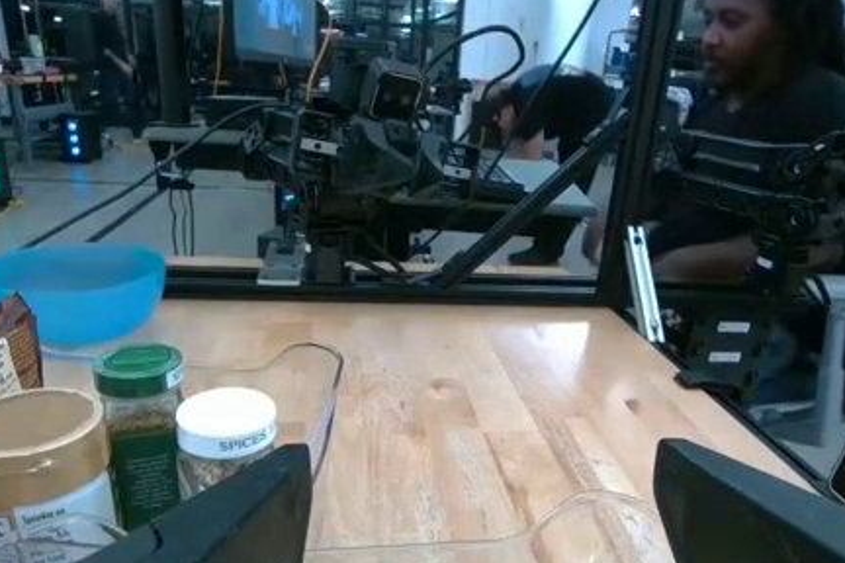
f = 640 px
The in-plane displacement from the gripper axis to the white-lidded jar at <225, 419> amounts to 10 centimetres left and 7 centimetres down.
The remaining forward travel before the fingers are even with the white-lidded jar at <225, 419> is 16 centimetres.
